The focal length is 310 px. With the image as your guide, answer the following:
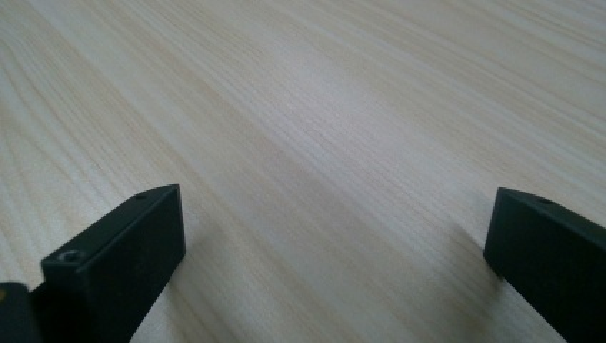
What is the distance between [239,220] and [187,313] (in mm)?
30

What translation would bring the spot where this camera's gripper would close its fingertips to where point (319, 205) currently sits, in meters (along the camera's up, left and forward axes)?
(-0.005, 0.003, -0.010)

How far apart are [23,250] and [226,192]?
0.211ft

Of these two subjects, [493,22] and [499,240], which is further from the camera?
[493,22]

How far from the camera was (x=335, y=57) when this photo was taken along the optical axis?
133mm

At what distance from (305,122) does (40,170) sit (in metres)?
0.096

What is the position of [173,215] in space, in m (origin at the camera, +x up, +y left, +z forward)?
(-0.011, 0.032, 0.076)

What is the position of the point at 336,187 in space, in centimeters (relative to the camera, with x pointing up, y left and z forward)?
(-0.6, -1.1, 10.5)

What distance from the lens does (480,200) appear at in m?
0.102

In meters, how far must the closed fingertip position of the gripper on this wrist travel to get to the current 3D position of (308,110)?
0.032

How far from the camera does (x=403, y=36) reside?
0.458 feet

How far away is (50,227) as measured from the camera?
99 millimetres

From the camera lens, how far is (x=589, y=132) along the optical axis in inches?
4.50

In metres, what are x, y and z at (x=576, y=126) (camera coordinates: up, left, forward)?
(0.017, -0.103, 0.116)

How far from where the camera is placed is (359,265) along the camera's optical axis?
9.3cm

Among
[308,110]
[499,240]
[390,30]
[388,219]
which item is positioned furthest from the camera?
[390,30]

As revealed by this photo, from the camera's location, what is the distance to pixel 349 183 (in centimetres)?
10.5

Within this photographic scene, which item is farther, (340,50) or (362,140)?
(340,50)

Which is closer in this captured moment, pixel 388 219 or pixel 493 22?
pixel 388 219

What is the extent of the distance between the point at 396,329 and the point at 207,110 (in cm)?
9.8

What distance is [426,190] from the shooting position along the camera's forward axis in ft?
0.342

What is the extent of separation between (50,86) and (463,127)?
166mm

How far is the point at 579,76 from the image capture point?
12.7cm

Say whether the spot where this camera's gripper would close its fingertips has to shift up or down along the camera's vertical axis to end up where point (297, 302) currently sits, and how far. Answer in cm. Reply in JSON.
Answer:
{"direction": "down", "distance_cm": 3.1}

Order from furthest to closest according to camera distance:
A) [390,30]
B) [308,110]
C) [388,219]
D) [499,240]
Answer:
1. [390,30]
2. [308,110]
3. [388,219]
4. [499,240]

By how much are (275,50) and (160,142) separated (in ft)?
0.204

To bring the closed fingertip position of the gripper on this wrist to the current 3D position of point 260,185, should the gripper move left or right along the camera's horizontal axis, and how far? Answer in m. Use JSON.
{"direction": "left", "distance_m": 0.023}
